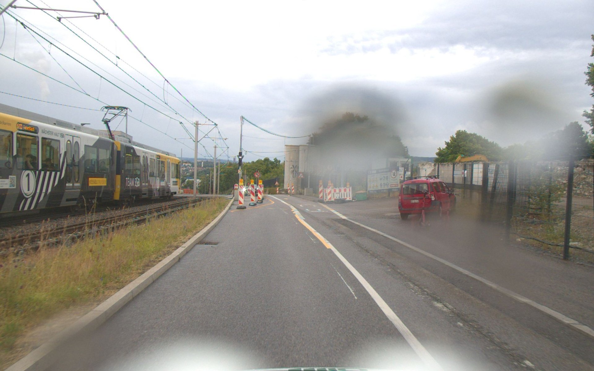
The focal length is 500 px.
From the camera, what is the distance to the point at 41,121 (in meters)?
18.5

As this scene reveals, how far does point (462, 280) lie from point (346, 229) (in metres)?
9.29

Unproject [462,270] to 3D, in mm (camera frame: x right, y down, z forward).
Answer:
(2900, 1523, 9038)

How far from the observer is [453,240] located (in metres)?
14.1

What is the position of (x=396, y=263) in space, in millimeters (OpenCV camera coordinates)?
(1903, 1560, 10036)

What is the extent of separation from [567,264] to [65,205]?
58.7ft

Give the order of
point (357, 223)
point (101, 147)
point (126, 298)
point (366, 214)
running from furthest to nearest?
point (366, 214) > point (101, 147) > point (357, 223) > point (126, 298)

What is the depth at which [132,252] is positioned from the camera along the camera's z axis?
892cm

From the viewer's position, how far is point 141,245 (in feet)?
34.4

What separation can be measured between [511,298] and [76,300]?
5.70 m

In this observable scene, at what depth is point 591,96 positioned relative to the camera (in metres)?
62.5

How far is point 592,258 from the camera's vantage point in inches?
409

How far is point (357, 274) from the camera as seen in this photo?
28.7 feet

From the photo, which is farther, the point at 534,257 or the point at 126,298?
the point at 534,257

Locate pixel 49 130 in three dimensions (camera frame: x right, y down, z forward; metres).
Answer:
(-9.31, -1.83, 18.43)

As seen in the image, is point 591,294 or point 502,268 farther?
point 502,268

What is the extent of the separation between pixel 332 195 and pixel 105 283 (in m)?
31.1

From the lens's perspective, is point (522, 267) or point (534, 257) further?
point (534, 257)

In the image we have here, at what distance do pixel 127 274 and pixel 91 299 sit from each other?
170cm

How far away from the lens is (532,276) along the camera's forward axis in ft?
28.1

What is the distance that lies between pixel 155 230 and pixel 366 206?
1959 cm

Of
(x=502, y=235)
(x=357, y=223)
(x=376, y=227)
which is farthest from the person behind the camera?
(x=357, y=223)

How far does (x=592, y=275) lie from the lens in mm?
8697
